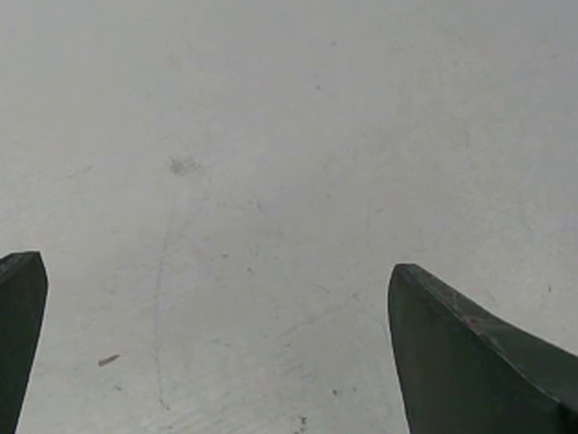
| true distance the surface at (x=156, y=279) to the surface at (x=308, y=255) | 9.2 centimetres |
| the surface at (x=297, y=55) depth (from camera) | 49.8 centimetres |
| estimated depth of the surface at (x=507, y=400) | 8.5 centimetres |
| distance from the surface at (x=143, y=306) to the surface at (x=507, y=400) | 35.0 centimetres |
